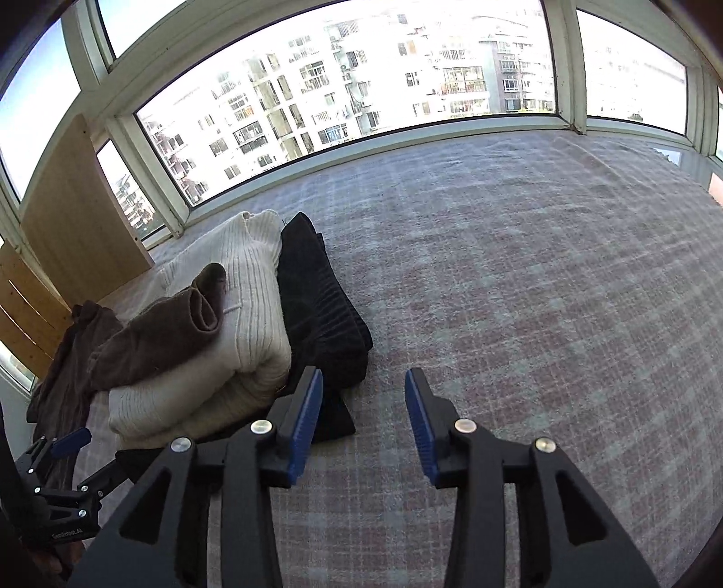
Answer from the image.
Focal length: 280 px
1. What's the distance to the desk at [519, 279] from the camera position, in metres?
0.193 metres, roughly.
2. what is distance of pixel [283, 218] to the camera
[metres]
Looks like 0.351 metres.
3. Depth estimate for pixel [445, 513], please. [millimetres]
The depth is 110 millimetres.
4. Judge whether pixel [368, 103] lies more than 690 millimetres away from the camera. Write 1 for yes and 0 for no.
0
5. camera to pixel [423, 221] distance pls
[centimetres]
That's 26.9 centimetres.
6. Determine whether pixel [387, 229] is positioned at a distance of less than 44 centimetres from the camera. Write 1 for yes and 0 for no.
1
